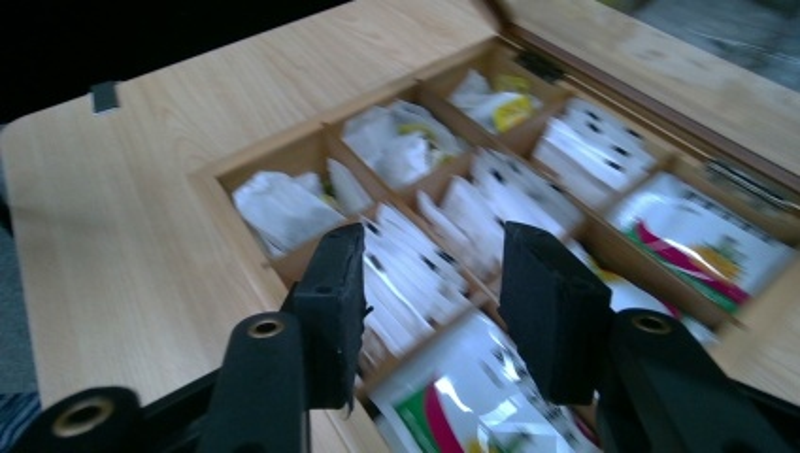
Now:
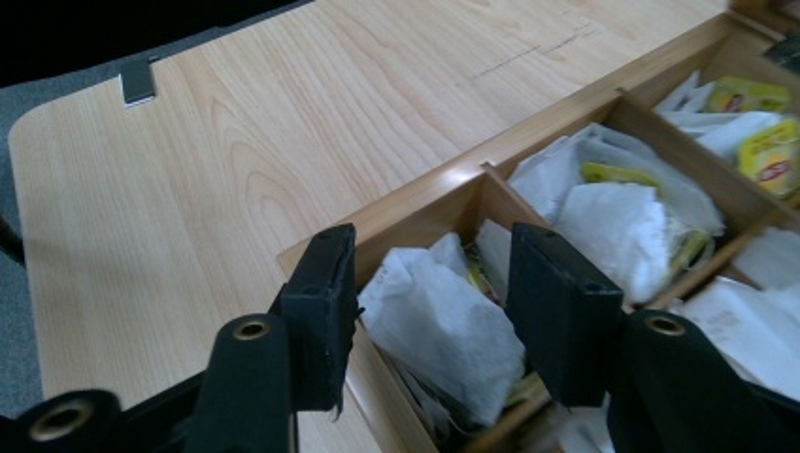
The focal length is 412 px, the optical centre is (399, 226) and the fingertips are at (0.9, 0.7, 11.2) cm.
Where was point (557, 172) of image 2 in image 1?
[381, 132]
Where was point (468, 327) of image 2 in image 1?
[308, 215]
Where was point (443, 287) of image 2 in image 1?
[294, 193]
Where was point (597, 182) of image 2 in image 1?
[401, 135]
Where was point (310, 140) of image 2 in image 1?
[235, 133]
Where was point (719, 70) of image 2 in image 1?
[494, 69]
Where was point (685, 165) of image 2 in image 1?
[449, 121]
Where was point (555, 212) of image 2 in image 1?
[382, 158]
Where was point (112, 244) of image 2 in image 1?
[80, 207]
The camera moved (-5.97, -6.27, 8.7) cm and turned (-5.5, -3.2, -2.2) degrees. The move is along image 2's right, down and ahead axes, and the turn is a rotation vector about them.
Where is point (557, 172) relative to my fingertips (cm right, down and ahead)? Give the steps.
Same point in image 1: (381, 132)
Lens distortion: small
Without the rotation = (381, 132) rotated by (5.5, 3.2, 2.2) degrees = (408, 89)
Parallax in x = 408 - 557 = -149 px
Pixels from centre = 408 - 399 = 9 px
Depth = (focal length · move right - pixels from centre · move ahead) / parallax = (412 · (-5.97) - 9 · 8.7) / (-149) = (-2459.64 - 78.3) / (-149) = -2537.94 / (-149) = 17.0 cm
Right of the camera = (x - centre x) · depth / focal length = (557 - 399) · 17.0 / 412 = 6.5 cm
Down from the camera = (y - centre y) · depth / focal length = (172 - 226) · 17.0 / 412 = -2.2 cm
From the fingertips = (right, down, depth) - fingertips = (6.5, -2.2, 17.0) - (0.9, 0.7, 11.2) = (5.6, -2.9, 5.8) cm
Between the fingers? no
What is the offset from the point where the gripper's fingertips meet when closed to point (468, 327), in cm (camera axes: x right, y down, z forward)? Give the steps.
Same point in image 1: (308, 215)
Lens distortion: small
Without the rotation = (308, 215) rotated by (5.5, 3.2, 2.2) degrees = (333, 172)
Parallax in y = 172 - 327 = -155 px
Pixels from centre = 172 - 226 = -54 px
Depth = (focal length · move down - pixels from centre · move ahead) / parallax = (412 · (-6.27) - (-54) · 8.7) / (-155) = (-2583.24 - (-469.8)) / (-155) = -2113.44 / (-155) = 13.6 cm
Right of the camera = (x - centre x) · depth / focal length = (468 - 399) · 13.6 / 412 = 2.3 cm
Down from the camera = (y - centre y) · depth / focal length = (327 - 226) · 13.6 / 412 = 3.3 cm
From the fingertips = (right, down, depth) - fingertips = (2.3, 3.3, 13.6) - (0.9, 0.7, 11.2) = (1.4, 2.6, 2.4) cm
Between the fingers? no
